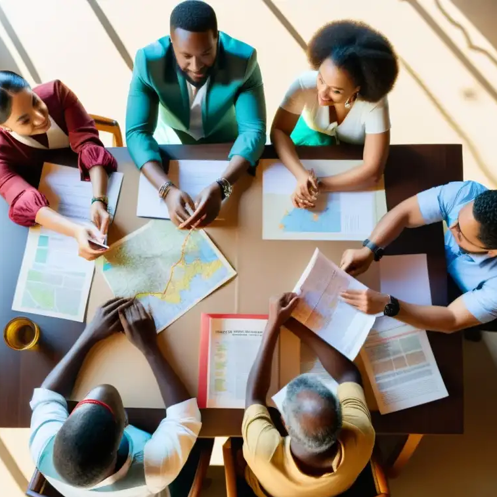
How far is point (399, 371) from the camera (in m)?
1.276
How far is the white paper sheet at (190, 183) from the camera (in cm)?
144.9
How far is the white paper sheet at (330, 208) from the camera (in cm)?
140.1
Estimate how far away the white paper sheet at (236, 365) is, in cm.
129.2
